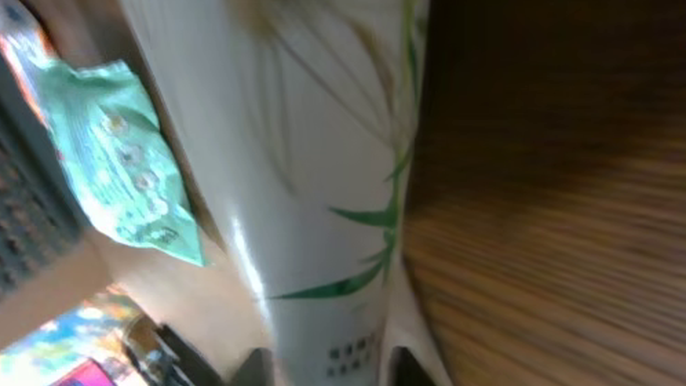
Distance of the point at (539, 381) relative to the point at (300, 168)? Answer in mm.
=> ~88 mm
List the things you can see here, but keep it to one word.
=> Packet
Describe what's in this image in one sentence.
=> A blurry close-up of a shiny whitish object with green leaf artwork, next to a dark brown wood-grain surface, with a mint-green packet and some colorful printed items on the left.
Give the depth of the point at (356, 341) relative to the camera. Answer in mm.
=> ~85 mm
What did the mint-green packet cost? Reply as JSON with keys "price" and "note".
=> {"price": null, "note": "can't tell the price from the photo"}
